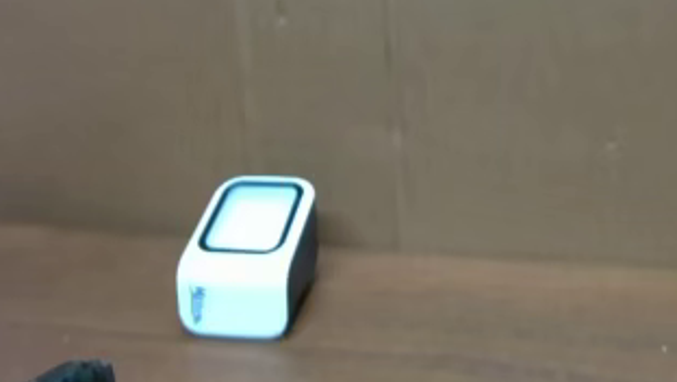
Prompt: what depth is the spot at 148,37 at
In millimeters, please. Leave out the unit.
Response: 704

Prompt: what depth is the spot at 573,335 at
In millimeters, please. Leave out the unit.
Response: 532

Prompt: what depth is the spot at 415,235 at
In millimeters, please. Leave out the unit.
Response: 684

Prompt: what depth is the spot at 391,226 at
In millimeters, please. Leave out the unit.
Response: 689

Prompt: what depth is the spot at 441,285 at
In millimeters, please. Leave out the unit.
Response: 619

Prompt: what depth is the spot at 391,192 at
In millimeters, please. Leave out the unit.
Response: 675

